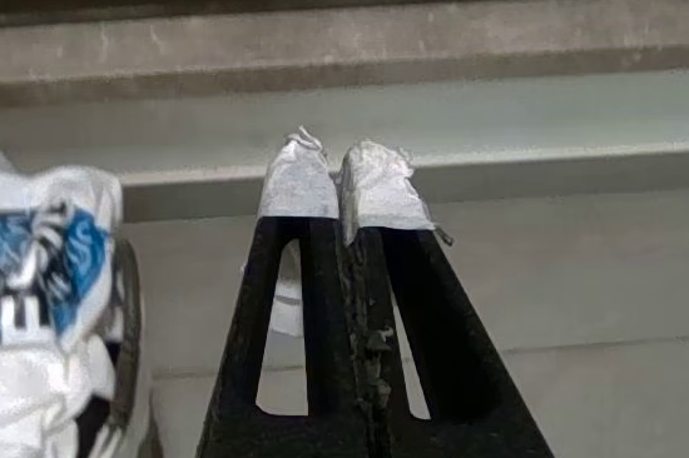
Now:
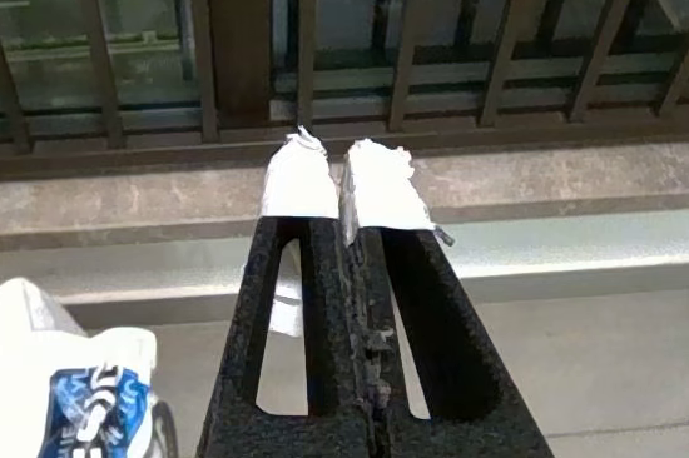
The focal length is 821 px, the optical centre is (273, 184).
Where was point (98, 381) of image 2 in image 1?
[40, 219]
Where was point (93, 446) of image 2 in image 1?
[28, 294]
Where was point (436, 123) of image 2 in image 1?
out of view
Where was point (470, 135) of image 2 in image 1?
out of view
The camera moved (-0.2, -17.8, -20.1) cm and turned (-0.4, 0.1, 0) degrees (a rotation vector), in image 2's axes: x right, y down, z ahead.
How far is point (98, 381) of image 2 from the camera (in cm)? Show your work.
Same point in image 1: (40, 219)
Lens distortion: small
With the camera's turn undone = (40, 219) rotated by (0.4, -0.1, 0) degrees = (39, 213)
Shift in y = 213 − 381 = -168 px
Pixels from centre = 213 − 184 = 29 px
Depth = (focal length × move down − pixels from centre × move ahead) / shift = (821 × (-17.8) − 29 × (-20.1)) / (-168) = (-14613.8 − (-582.9)) / (-168) = -14030.9 / (-168) = 83.5 cm
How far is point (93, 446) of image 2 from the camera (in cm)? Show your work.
Same point in image 1: (28, 294)
Lens distortion: small
With the camera's turn undone = (28, 294) rotated by (0.4, -0.1, 0) degrees = (27, 288)
Shift in y = 288 − 446 = -158 px
Pixels from centre = 288 − 184 = 104 px
Depth = (focal length × move down − pixels from centre × move ahead) / shift = (821 × (-17.8) − 104 × (-20.1)) / (-158) = (-14613.8 − (-2090.4)) / (-158) = -12523.4 / (-158) = 79.3 cm
